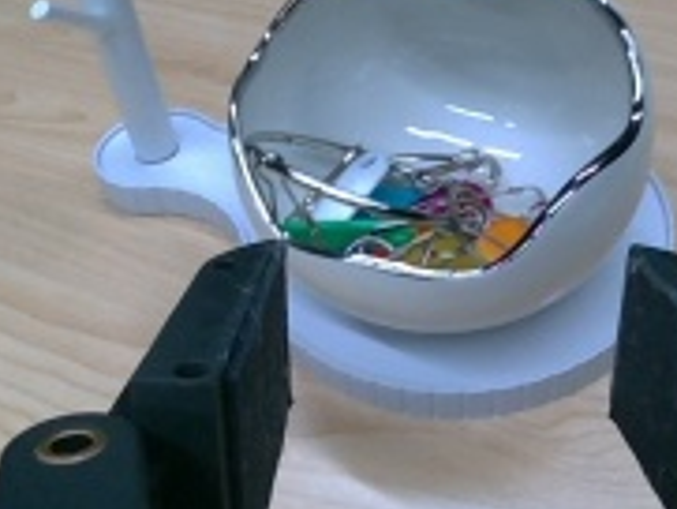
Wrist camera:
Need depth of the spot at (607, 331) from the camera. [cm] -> 27.5 cm
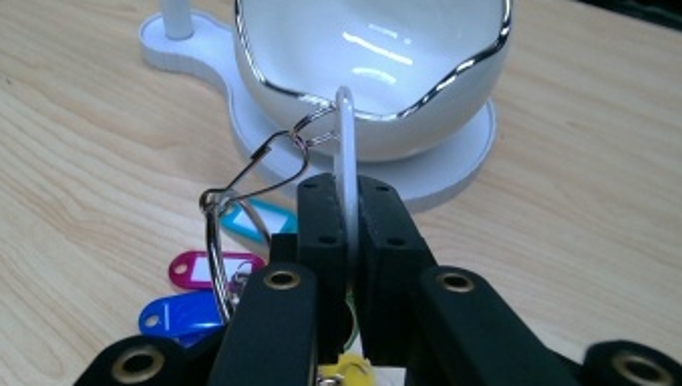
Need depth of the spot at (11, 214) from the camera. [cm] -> 22.0 cm
